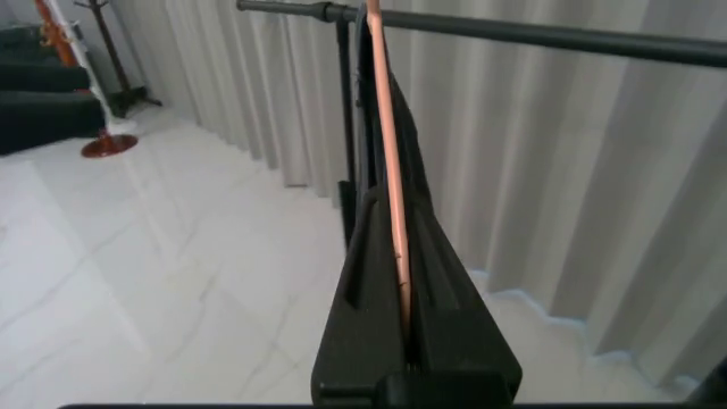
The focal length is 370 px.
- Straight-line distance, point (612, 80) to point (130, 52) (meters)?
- I'd say 3.99m.
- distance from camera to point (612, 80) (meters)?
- Depth: 0.94m.
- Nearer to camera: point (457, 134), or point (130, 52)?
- Point (457, 134).
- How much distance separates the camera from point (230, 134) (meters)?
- That's 2.74m.
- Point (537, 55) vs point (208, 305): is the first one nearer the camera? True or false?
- true
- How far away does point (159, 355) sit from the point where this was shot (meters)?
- Roughly 1.34m from the viewpoint.
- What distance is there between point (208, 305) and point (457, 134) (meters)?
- Close to 1.23m.
